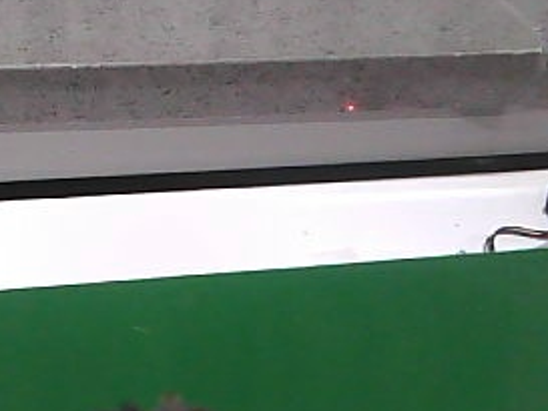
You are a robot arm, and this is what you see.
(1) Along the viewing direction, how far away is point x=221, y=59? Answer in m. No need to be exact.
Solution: Its depth is about 0.60 meters.
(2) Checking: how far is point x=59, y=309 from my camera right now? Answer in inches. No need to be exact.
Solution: Roughly 17 inches from the viewpoint.
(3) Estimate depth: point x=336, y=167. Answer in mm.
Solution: I'd estimate 683 millimeters.
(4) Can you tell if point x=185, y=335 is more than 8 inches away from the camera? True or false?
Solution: True
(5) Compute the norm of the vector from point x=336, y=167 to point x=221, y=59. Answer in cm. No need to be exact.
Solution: I'd say 13 centimeters.
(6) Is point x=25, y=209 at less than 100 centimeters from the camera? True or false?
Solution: True
